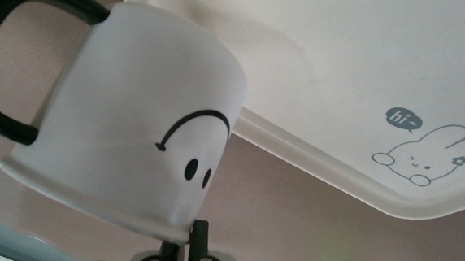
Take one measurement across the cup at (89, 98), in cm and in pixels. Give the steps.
Real size ~ 7.7 cm
Edges: (50, 196), (128, 3)
Size in pixels = sqrt((128 - 50)**2 + (196 - 3)**2) = 208 px
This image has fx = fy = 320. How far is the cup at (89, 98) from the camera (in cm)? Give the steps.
Depth = focal length * real size / size in pixels = 320 * 7.7 / 208 = 11.8 cm
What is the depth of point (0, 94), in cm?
29.7
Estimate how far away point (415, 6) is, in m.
0.16
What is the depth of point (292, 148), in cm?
26.1
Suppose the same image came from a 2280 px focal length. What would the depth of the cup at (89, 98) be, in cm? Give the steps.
Depth = focal length * real size / size in pixels = 2280 * 7.7 / 208 = 84.4 cm
